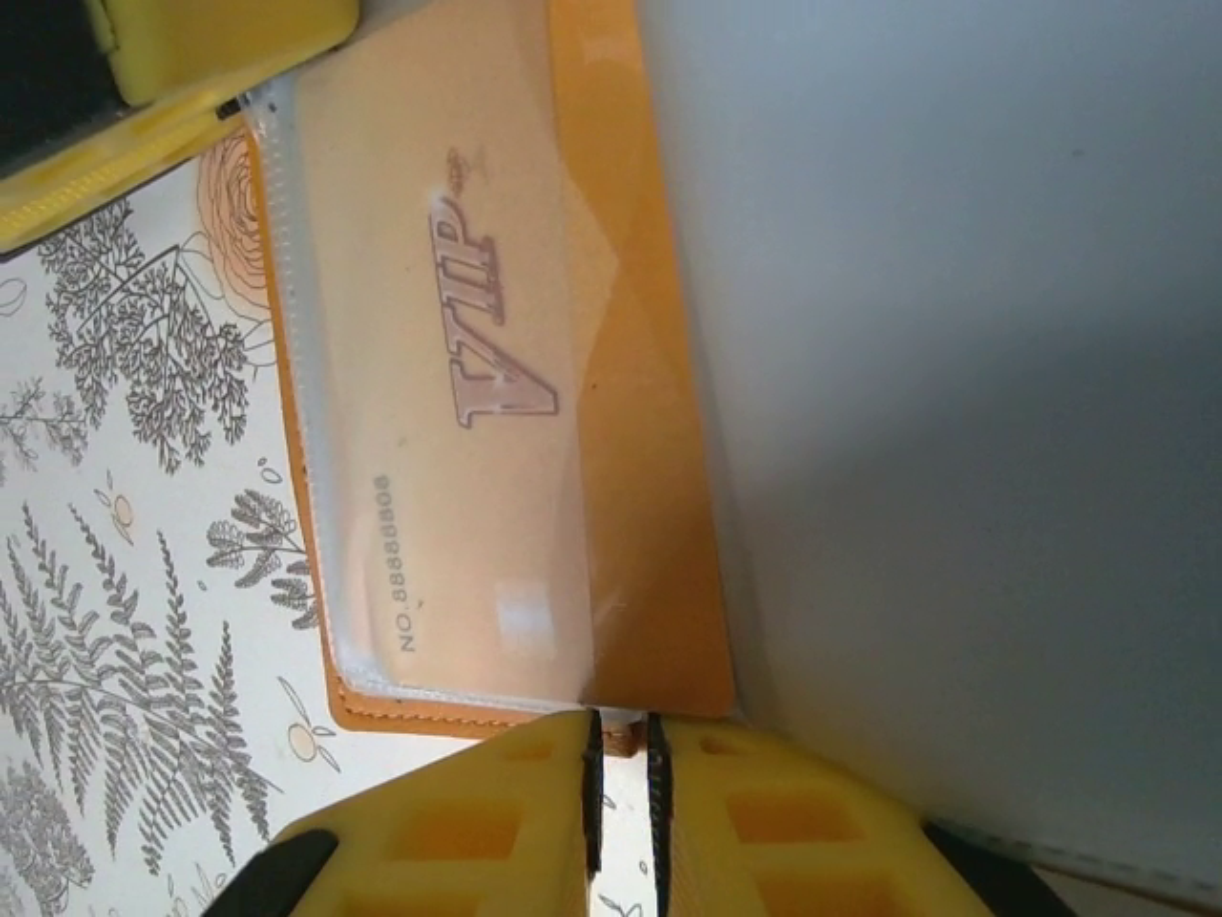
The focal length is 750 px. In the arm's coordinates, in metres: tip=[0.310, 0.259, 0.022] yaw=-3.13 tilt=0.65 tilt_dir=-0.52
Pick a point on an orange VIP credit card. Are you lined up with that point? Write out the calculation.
Orange VIP credit card: at (478, 363)
Spot straight below the gripper: (642, 729)
Error right in the picture ≈ -0.022 m
Error up in the picture ≈ 0.047 m
Picture right, in the arm's axes = (cos(yaw), sin(yaw)) = (cos(-3.13), sin(-3.13)) = (-1.000, -0.012)
Picture up, in the arm's axes = (-sin(yaw), cos(yaw)) = (0.012, -1.000)
Move = error right · picture right + error up · picture up = -0.022 · (-1.000, -0.012) + 0.047 · (0.012, -1.000) = (0.023, -0.047) m
New position = tip + move = (0.310, 0.259) + (0.023, -0.047) = (0.333, 0.212) m
Length of the move = √(0.023² + (-0.047)²) = 0.052 m
Lined up (within 0.02 m)? 0.052 ≥ 0.02, so no
